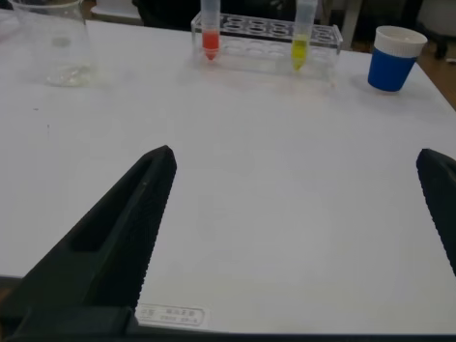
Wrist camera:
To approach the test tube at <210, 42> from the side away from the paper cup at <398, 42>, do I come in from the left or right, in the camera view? left
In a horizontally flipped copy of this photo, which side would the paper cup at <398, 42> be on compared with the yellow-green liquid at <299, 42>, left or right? left
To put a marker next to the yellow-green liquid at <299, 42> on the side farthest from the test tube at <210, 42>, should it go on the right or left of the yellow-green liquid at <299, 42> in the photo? right
